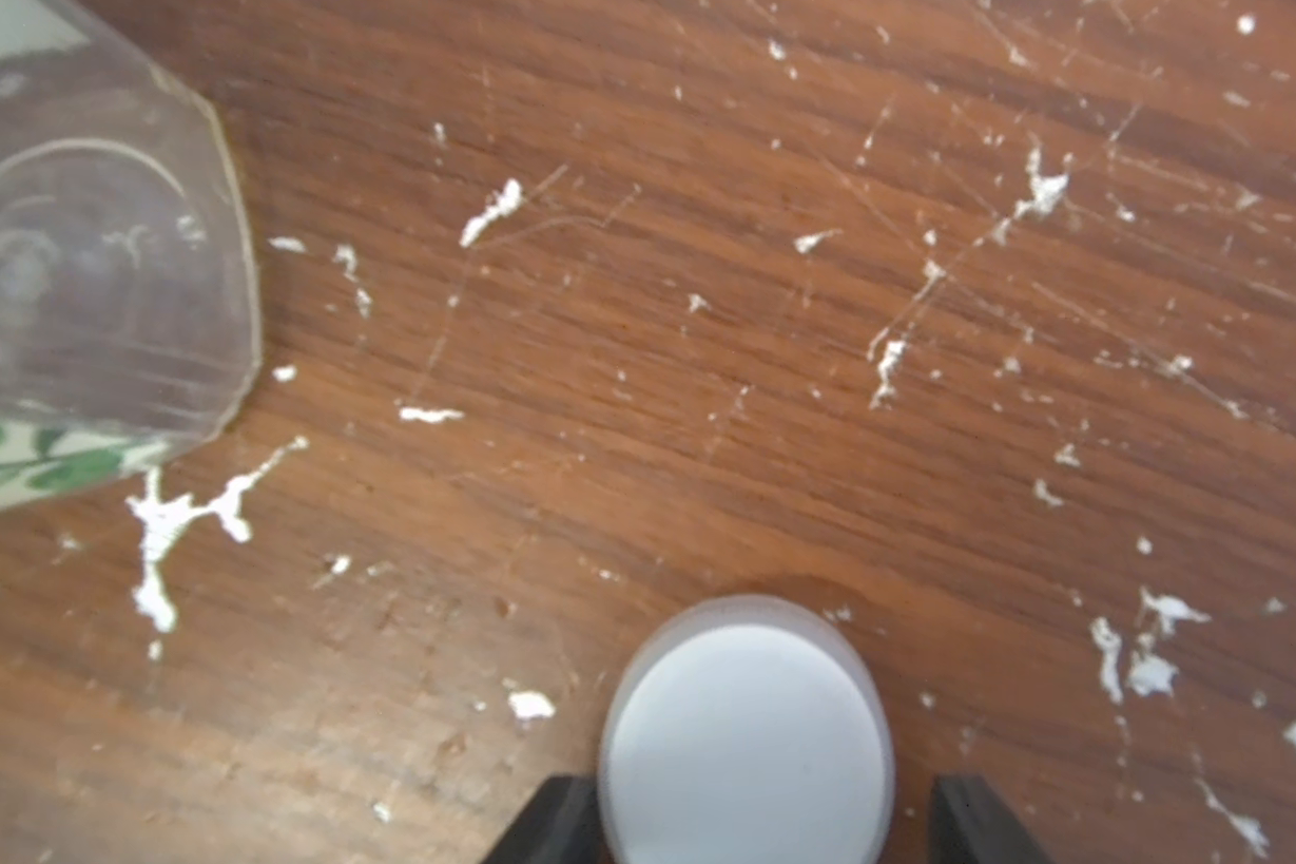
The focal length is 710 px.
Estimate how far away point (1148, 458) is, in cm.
11.5
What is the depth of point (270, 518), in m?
0.110
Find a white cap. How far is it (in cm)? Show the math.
Location: (743, 751)
Opposite edges: (599, 772), (893, 772)
Apparent size = 893 - 599 = 294 px
Real size ~ 4.1 cm
Depth = focal length * real size / apparent size = 710 * 4.1 / 294 = 9.9 cm
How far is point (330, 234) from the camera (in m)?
0.118
